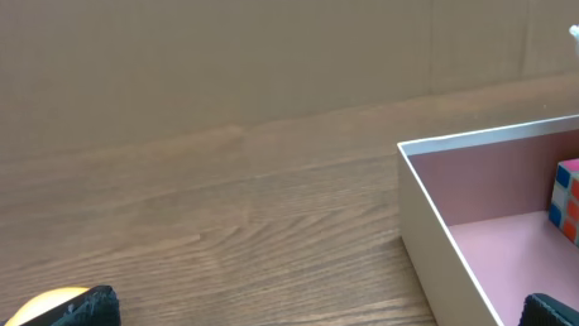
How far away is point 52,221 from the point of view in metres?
0.475

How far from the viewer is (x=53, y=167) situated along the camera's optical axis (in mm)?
598

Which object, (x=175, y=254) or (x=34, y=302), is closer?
(x=34, y=302)

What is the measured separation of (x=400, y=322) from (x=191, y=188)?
0.290m

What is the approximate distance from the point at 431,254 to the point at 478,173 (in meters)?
0.098

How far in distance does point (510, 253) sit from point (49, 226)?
0.460m

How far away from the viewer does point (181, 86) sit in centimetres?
58.7

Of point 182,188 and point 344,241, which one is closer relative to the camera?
point 344,241

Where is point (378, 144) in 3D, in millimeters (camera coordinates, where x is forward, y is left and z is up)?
(500, -111, 23)

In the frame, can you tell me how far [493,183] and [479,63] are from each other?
1.092 feet

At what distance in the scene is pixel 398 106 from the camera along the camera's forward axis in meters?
0.588

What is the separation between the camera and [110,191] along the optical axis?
1.673ft

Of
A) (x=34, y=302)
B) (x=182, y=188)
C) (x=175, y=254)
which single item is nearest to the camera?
(x=34, y=302)

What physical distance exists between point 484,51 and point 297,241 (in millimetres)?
420

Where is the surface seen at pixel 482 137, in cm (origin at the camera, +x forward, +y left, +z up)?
(30.2, -14.7, 2.0)

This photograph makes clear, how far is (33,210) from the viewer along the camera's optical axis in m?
0.502

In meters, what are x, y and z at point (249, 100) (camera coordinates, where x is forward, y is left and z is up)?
(0.601, 0.056, 0.090)

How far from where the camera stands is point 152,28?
545mm

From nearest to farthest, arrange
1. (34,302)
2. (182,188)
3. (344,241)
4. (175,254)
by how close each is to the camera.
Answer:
(34,302)
(344,241)
(175,254)
(182,188)

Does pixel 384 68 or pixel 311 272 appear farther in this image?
pixel 384 68

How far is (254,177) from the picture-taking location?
1.585 ft

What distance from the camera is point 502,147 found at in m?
0.307

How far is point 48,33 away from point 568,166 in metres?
0.600
